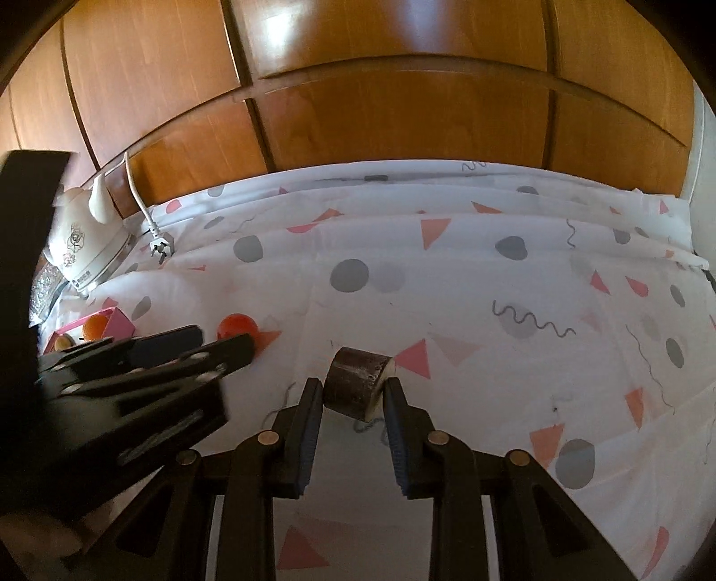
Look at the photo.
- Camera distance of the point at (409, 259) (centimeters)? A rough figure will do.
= 21
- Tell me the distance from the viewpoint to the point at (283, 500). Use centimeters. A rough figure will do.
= 11
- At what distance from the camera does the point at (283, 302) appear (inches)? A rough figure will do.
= 8
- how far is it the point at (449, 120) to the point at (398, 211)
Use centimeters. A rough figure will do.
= 15
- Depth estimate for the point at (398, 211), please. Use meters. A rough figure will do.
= 0.26
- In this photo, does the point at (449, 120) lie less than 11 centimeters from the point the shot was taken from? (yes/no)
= No
